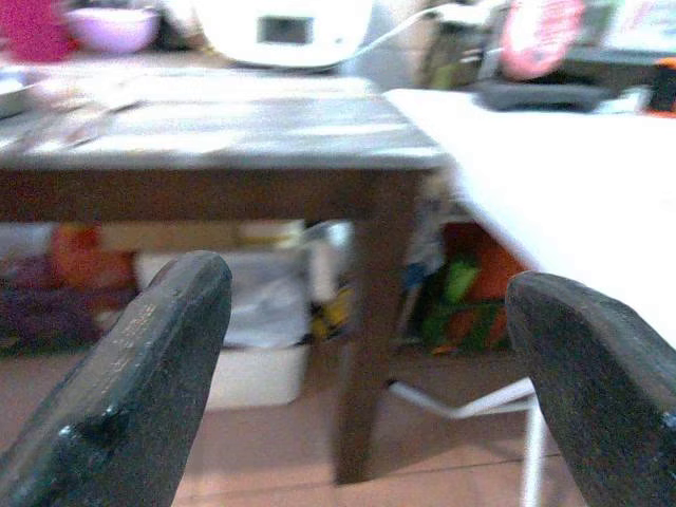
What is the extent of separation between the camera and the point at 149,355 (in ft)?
0.21

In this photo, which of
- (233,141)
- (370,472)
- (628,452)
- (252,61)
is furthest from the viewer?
(370,472)

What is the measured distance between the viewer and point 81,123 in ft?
1.43

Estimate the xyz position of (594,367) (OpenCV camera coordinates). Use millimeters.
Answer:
(43, 19, 71)

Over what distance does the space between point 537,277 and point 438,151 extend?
0.38m

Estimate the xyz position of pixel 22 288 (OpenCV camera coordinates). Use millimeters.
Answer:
(-752, 85, 1007)

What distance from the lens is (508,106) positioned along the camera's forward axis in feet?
2.16

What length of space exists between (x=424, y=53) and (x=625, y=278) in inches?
35.06

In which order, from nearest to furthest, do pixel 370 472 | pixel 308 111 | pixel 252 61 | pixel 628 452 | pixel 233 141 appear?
pixel 628 452
pixel 233 141
pixel 308 111
pixel 252 61
pixel 370 472

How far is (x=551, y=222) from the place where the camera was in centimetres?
37.0

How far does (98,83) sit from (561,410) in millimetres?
659

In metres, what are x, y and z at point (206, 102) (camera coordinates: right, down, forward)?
(-0.163, -0.182, 0.518)

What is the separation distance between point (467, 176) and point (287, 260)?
58.0 cm

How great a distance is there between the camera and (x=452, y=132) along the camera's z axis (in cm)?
52.6

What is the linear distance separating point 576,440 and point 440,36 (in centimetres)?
105.5

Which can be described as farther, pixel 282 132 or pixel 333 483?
pixel 333 483

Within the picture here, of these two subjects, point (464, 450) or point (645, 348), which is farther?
point (464, 450)

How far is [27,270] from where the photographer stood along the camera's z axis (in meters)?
1.01

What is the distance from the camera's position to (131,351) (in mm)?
63

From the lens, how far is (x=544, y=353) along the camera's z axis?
0.287 feet

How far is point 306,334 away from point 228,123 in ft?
1.69

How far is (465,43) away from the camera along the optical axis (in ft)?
2.97

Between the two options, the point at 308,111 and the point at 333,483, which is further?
the point at 333,483
